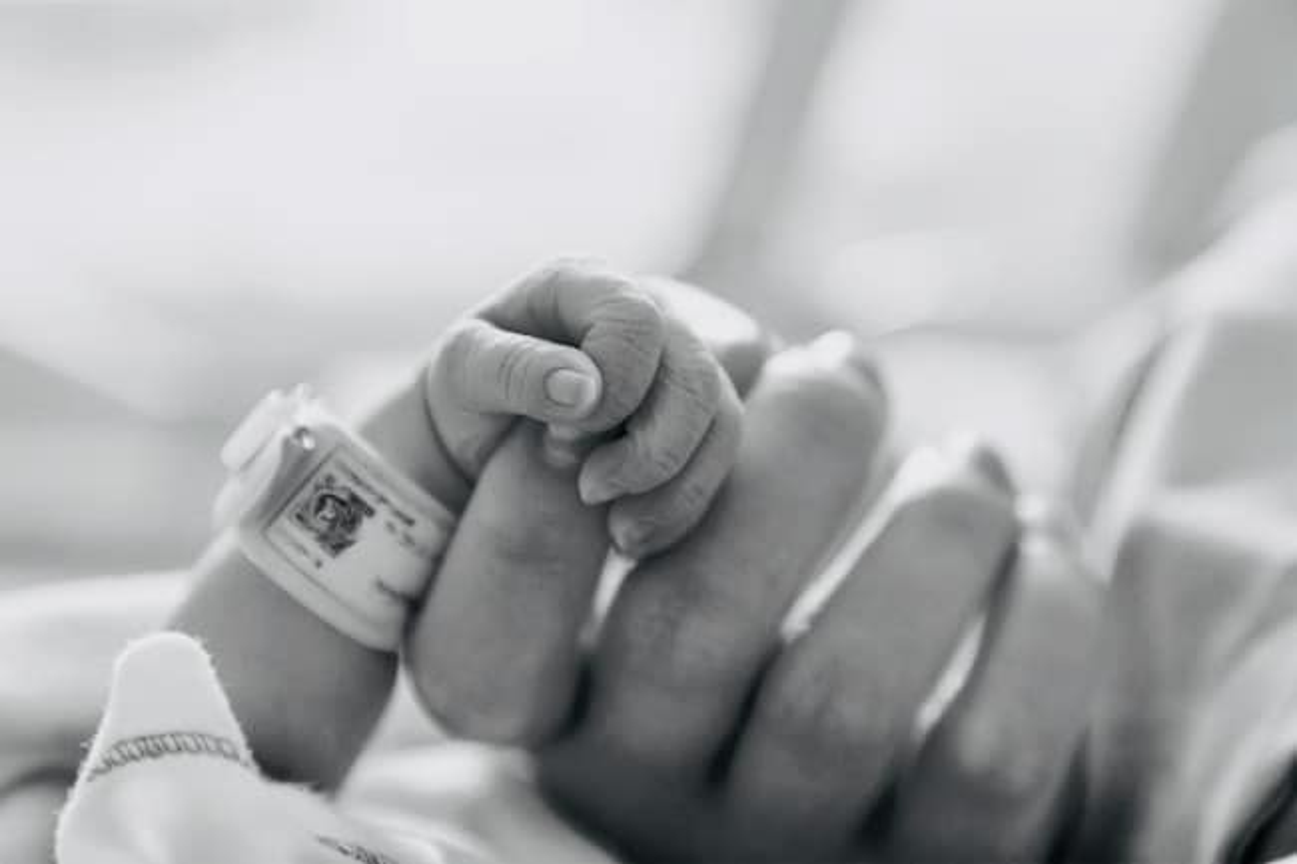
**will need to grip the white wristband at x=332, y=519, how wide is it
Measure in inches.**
About 0.9 inches.

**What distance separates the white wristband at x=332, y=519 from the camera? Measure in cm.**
Around 37.0 centimeters.

